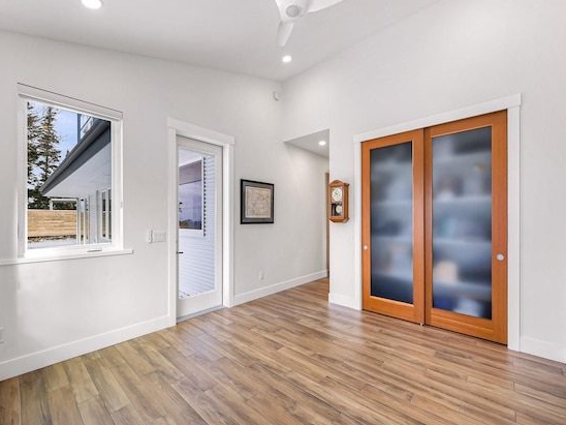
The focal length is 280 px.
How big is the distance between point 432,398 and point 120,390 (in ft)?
7.59

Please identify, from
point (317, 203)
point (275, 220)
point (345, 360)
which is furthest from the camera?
point (317, 203)

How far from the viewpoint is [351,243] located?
3.95 meters

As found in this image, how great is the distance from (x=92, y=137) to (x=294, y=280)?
3.72 meters

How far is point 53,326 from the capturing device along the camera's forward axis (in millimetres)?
2433

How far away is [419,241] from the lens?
3327 mm

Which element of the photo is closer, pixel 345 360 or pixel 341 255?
pixel 345 360

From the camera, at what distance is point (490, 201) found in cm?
289

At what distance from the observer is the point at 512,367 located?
237 cm

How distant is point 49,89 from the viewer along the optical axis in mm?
2492

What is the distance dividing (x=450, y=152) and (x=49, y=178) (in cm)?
408

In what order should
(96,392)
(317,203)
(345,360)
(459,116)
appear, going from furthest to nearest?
(317,203) → (459,116) → (345,360) → (96,392)

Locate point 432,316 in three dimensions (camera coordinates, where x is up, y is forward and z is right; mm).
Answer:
(-1218, 3246, 1732)

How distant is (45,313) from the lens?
240 cm

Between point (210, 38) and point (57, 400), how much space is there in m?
3.58

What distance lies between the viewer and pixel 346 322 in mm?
3401

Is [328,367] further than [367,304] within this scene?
No

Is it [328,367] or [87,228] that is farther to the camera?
[87,228]

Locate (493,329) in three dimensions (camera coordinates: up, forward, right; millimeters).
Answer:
(-1181, 2824, 2116)

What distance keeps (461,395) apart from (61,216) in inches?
145

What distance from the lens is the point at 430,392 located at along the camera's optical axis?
2.05 m

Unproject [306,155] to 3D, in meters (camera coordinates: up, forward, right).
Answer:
(1.08, 5.38, 0.44)

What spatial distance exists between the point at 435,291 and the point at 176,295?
121 inches
